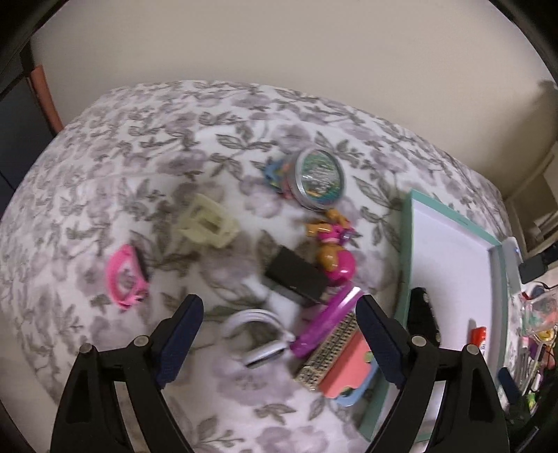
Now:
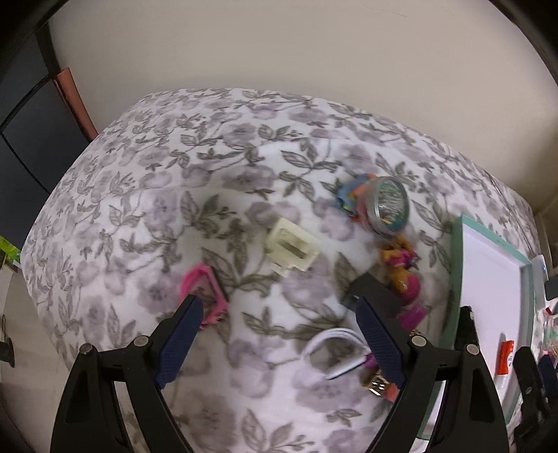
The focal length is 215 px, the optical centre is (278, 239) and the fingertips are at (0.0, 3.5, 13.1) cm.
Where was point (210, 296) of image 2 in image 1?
[134, 277]
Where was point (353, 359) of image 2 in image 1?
[269, 345]
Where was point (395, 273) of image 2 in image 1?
[322, 249]
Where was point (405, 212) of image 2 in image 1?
[339, 185]
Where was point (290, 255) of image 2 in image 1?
[207, 232]
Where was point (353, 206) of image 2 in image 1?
[280, 181]
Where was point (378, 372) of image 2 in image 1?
[308, 363]
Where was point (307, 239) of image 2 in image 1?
[223, 215]
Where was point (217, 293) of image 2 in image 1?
[139, 273]
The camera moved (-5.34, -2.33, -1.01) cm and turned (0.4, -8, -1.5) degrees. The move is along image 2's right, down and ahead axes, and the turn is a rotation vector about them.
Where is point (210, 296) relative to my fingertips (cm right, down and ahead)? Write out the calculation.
In image 1: (134, 277)
Lens distortion: too large to triangulate
Depth by eye: about 21.7 cm
Right of the camera: about -7.2 cm
Down from the camera: about 6.2 cm
From the fingertips = (right, down, depth) - fingertips = (-7.2, 6.2, 21.7) - (0.0, 3.5, 13.1) = (-7.2, 2.7, 8.6) cm
Between the fingers? no
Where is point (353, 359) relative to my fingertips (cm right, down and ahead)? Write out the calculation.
In image 1: (269, 345)
Lens distortion: too large to triangulate
Depth by eye: about 15.7 cm
Right of the camera: about 6.6 cm
Down from the camera: about 10.5 cm
From the fingertips = (right, down, depth) - fingertips = (6.6, 10.5, 15.7) - (0.0, 3.5, 13.1) = (6.6, 7.0, 2.6) cm
Between the fingers? no
